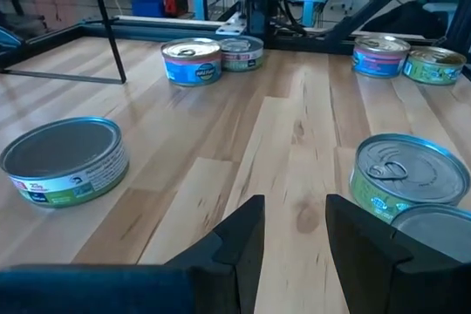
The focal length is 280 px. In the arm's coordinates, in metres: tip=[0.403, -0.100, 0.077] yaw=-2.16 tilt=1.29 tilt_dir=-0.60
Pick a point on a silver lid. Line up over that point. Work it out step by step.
Silver lid: pixel (448, 228)
Where the gripper would land: below the picture
Gap right in the picture ≈ 0.102 m
Gap up in the picture ≈ 0.040 m
Picture right, in the arm's axes = (cos(yaw), sin(yaw)) = (cos(-2.16), sin(-2.16)) = (-0.556, -0.831)
Picture up, in the arm's axes = (-sin(yaw), cos(yaw)) = (0.831, -0.556)
Move = gap right · picture right + gap up · picture up = 0.102 · (-0.556, -0.831) + 0.040 · (0.831, -0.556) = (-0.023, -0.107) m
New position = tip + move = (0.403, -0.100) + (-0.023, -0.107) = (0.380, -0.207) m
Distance to move = √((-0.023)² + (-0.107)²) = 0.109 m
Already lined up (within 0.02 m)? 0.109 ≥ 0.02, so no
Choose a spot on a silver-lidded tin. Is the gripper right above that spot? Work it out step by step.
Silver-lidded tin: pixel (190, 53)
Where the gripper would land: below the picture
Gap right in the picture ≈ -0.124 m
Gap up in the picture ≈ 0.321 m
Picture right, in the arm's axes = (cos(yaw), sin(yaw)) = (cos(-2.16), sin(-2.16)) = (-0.556, -0.831)
Picture up, in the arm's axes = (-sin(yaw), cos(yaw)) = (0.831, -0.556)
Move = gap right · picture right + gap up · picture up = -0.124 · (-0.556, -0.831) + 0.321 · (0.831, -0.556) = (0.336, -0.075) m
New position = tip + move = (0.403, -0.100) + (0.336, -0.075) = (0.739, -0.175) m
Distance to move = √(0.336² + (-0.075)²) = 0.344 m
Lined up (within 0.02 m)? 0.344 ≥ 0.02, so no
